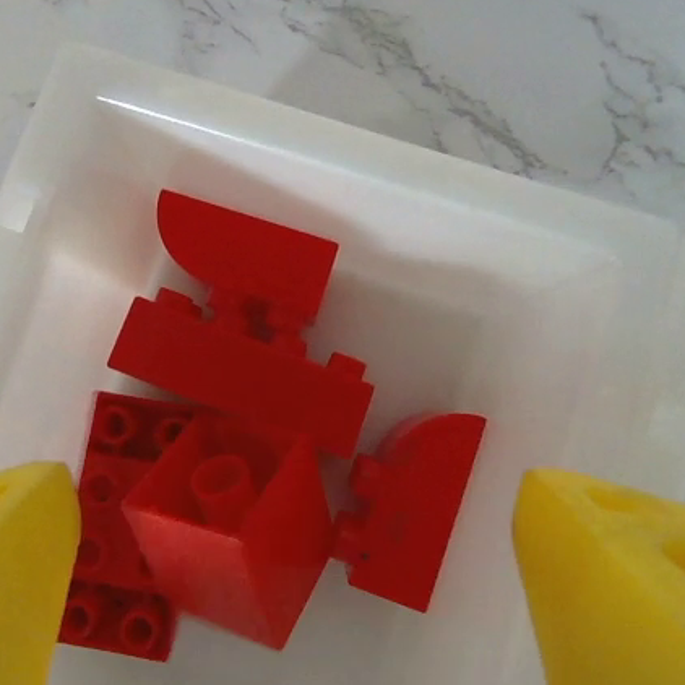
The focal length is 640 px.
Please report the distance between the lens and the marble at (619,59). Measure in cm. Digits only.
20.1
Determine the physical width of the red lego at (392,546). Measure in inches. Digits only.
1.0
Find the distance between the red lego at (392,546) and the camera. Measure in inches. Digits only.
5.8
